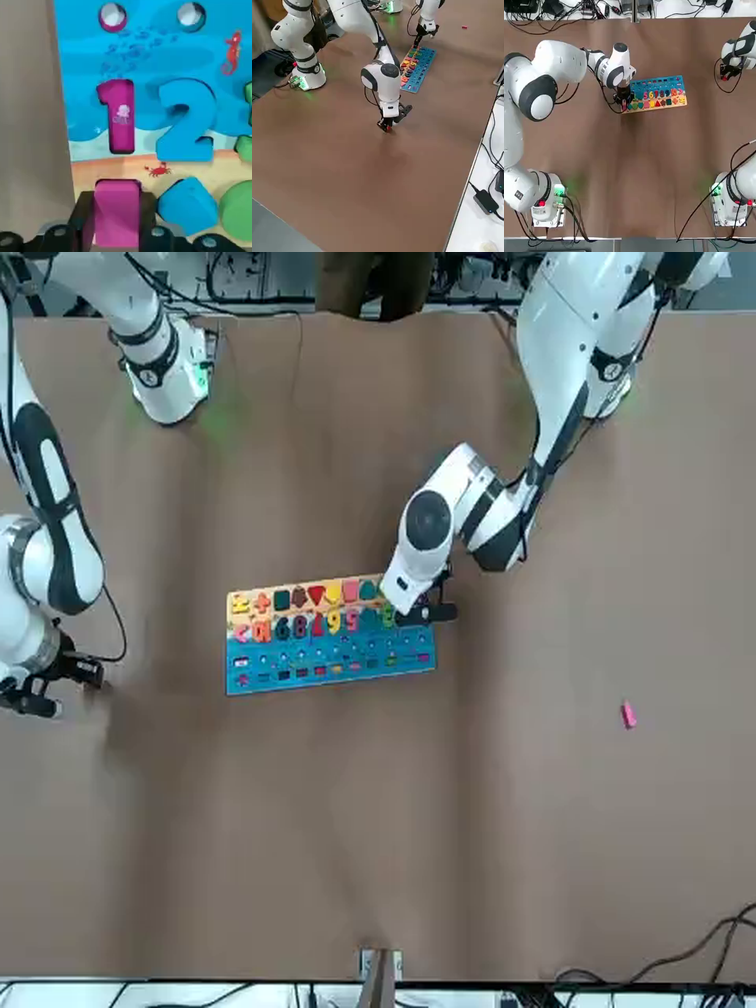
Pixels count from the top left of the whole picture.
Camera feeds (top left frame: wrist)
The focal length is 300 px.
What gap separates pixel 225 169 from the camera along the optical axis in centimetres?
15.0

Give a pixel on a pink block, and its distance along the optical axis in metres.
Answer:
[115, 211], 0.151 metres

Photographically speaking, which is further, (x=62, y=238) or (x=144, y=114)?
(x=144, y=114)

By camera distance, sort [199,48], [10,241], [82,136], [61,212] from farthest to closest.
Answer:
[61,212] → [82,136] → [199,48] → [10,241]

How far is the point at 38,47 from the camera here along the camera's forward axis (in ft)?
0.447

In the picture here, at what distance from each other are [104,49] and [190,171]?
73 millimetres

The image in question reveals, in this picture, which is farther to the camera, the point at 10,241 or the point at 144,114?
the point at 144,114

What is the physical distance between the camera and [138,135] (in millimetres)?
145

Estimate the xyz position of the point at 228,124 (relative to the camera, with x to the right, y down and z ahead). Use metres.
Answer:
(0.048, -0.001, 0.140)

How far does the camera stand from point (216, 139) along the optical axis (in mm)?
144

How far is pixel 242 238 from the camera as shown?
6.24 inches

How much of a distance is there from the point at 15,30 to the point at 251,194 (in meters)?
0.136

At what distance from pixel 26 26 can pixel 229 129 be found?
0.340 ft

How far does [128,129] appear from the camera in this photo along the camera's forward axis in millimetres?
145

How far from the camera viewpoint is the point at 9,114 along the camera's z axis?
0.495ft

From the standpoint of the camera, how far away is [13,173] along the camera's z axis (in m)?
0.165

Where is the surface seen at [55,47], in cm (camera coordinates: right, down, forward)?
(-3.2, -3.6, 13.6)
